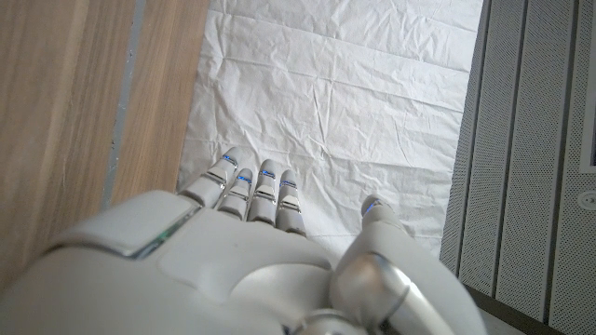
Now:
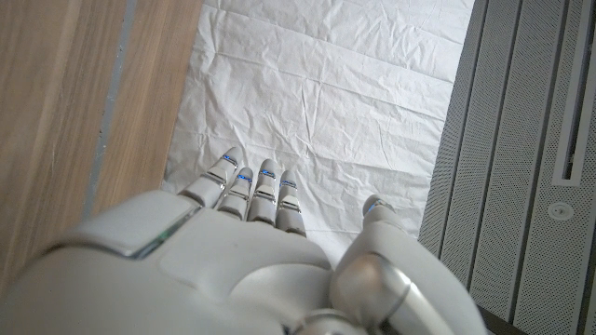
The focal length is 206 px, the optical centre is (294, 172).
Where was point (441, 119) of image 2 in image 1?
[459, 111]
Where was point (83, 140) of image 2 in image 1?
[95, 152]
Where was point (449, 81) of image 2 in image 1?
[465, 71]
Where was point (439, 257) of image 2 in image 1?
[459, 256]
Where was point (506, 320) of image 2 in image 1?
[539, 320]
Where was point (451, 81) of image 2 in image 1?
[467, 71]
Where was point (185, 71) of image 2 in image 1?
[194, 78]
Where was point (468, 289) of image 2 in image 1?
[495, 289]
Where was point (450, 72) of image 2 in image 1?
[465, 61]
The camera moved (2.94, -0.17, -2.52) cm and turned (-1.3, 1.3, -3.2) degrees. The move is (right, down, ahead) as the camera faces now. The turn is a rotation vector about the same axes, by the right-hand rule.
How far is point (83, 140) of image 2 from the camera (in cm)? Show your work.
In image 1: (95, 152)
Lens distortion: small
Without the rotation = (95, 152) rotated by (1.3, -1.3, 3.2) degrees = (87, 135)
Parallax in y = 135 - 140 = -5 px, too small to triangulate
Depth ≈ 24.8 cm
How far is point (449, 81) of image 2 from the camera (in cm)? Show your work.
In image 1: (465, 71)
Lens distortion: small, but non-square pixels can throw off triangulation
Depth ≈ 71.9 cm
